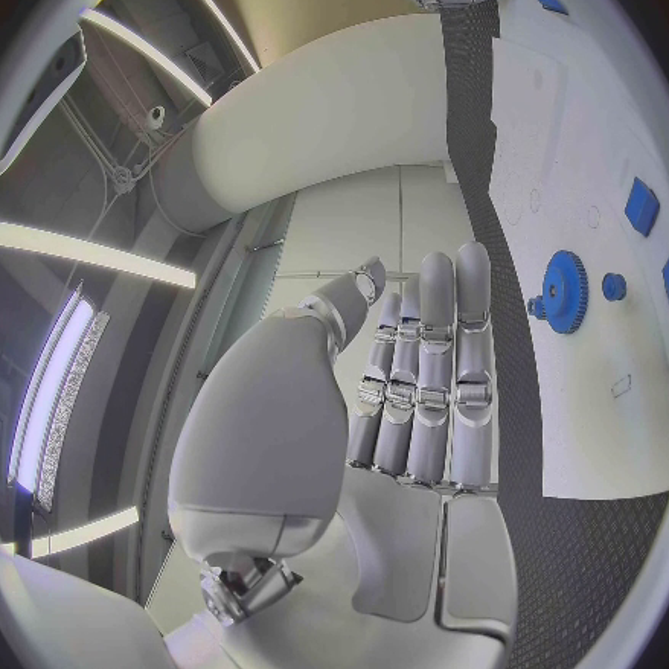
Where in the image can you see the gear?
(560, 293)

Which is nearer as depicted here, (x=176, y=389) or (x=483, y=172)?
(x=483, y=172)

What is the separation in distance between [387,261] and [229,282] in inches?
53.60

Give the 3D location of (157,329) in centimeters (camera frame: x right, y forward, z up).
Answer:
(-127.0, 117.4, 4.4)

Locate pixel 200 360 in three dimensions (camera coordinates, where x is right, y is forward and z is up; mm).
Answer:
(-991, 1340, -143)

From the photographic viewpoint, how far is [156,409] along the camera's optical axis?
953mm

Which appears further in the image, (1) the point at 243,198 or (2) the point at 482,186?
(1) the point at 243,198

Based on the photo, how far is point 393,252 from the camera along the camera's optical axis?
117.8 cm

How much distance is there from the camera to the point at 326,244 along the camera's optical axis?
4.436 feet

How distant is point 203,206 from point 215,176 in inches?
11.46

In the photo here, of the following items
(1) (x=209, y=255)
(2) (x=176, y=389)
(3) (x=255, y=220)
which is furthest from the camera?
(3) (x=255, y=220)

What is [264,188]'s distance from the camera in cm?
132.6

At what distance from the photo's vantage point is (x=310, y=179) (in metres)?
1.294

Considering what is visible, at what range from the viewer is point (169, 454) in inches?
38.99

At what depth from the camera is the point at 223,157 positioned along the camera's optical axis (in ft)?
3.500

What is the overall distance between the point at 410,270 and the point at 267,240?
1.435 meters

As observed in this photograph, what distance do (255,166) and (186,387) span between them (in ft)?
4.213

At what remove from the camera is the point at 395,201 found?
1.326 m
